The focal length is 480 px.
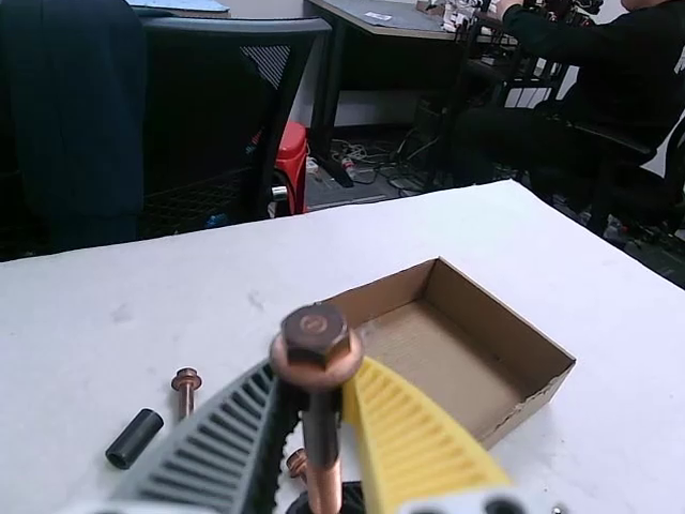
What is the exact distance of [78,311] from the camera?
40.0 centimetres

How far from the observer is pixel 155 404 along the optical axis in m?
0.34

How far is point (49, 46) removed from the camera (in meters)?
0.42

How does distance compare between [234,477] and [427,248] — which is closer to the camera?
[234,477]

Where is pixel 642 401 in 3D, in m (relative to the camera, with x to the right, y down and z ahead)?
(0.260, 0.123, 0.422)

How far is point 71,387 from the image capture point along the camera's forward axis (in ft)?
1.12

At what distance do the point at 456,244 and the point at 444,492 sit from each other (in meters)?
0.52

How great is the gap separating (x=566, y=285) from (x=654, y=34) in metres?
1.12

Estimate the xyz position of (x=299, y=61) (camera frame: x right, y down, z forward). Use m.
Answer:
(-0.061, -0.270, 0.662)

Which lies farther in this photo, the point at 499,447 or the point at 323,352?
the point at 499,447

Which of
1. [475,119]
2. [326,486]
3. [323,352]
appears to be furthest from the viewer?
[475,119]

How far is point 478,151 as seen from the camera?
1.79 m

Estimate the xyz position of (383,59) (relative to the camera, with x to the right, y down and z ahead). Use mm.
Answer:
(197, -985, 2392)

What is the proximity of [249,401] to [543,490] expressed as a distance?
0.31m

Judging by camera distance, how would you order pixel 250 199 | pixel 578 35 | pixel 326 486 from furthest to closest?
pixel 578 35 > pixel 250 199 > pixel 326 486

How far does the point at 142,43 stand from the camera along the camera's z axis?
0.46m

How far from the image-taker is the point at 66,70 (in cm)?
42.8

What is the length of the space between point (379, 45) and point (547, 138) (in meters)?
1.10

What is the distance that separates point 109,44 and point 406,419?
18.32 inches

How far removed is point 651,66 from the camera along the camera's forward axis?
131.4 cm

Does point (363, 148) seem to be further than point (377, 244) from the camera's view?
Yes

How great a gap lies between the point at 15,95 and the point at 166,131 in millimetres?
193

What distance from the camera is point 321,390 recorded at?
0.365ft
